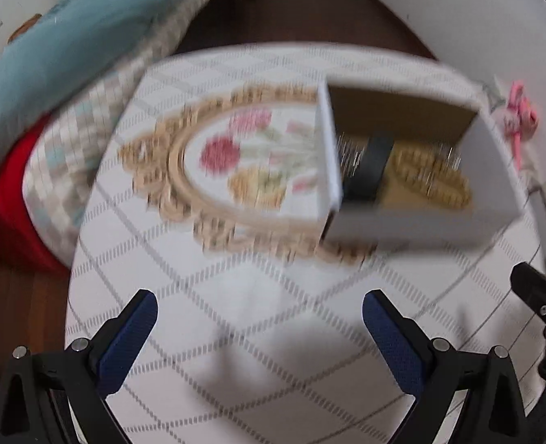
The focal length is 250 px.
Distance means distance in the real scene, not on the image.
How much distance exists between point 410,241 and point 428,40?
1.416 m

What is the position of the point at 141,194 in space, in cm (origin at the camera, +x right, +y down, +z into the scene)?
(-13.6, -2.8, 23.2)

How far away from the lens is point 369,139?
23.9 centimetres

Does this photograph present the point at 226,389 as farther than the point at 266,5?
No

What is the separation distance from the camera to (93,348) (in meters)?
0.059

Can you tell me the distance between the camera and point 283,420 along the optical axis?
0.151m

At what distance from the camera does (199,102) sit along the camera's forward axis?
277 mm

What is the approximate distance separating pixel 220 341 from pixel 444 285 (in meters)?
0.200

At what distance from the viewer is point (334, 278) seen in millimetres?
193

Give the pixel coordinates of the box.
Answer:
[415,174]

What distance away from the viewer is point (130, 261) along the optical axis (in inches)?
8.08

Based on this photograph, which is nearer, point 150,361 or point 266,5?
point 150,361

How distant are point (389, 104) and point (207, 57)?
286 millimetres

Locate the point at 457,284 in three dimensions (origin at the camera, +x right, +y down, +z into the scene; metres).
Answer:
(0.173, 0.059, 0.181)

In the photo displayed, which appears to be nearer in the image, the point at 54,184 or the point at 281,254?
the point at 281,254

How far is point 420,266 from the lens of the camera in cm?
19.1

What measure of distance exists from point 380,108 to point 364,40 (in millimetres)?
1306

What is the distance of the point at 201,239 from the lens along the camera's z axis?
8.30 inches
